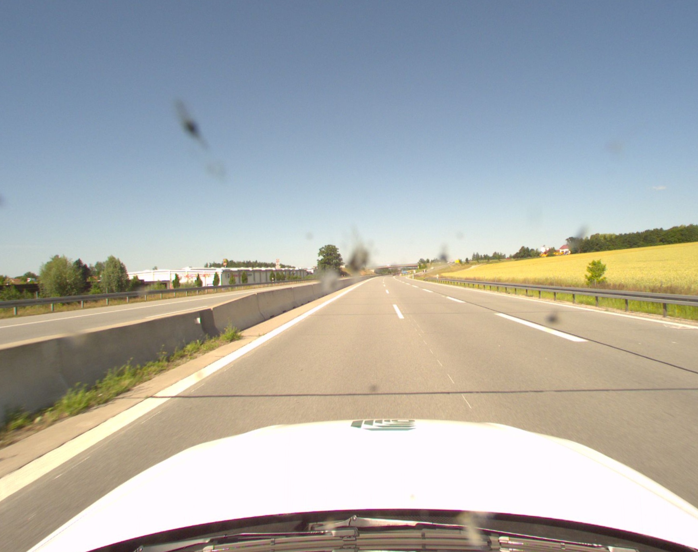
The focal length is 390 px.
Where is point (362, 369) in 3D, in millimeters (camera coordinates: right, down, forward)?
(235, 1463, 6177)

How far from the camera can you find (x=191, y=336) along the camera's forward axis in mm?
8865

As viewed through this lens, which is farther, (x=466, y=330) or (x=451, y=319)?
(x=451, y=319)

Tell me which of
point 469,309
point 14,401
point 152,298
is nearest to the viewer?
point 14,401

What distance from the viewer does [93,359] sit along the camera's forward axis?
5.88 metres

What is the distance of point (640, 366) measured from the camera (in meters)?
5.91

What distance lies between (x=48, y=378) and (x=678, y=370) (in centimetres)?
863

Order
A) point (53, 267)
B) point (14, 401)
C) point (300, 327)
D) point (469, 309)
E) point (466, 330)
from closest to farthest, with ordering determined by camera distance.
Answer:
point (14, 401) → point (466, 330) → point (300, 327) → point (469, 309) → point (53, 267)

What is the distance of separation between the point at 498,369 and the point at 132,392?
17.3ft

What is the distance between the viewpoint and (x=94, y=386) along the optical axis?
5325 mm

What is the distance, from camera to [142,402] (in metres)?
4.99

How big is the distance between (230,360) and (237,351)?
2.91 feet

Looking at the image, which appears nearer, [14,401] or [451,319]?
[14,401]

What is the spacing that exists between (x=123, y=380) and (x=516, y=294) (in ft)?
82.2

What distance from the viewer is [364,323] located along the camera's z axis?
11.9 meters

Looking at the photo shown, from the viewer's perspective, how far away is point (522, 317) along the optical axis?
12.8 metres

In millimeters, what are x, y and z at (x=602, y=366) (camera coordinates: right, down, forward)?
(4035, 1421, 5932)

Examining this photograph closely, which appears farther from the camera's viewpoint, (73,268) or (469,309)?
(73,268)

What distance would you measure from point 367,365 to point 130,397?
336 cm

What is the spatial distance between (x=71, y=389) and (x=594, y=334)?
32.7 feet

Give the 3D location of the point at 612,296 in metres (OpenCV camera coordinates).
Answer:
(10.57, 0.80, 14.86)

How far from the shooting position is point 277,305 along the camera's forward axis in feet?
54.6

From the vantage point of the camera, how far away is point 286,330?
11.0 m
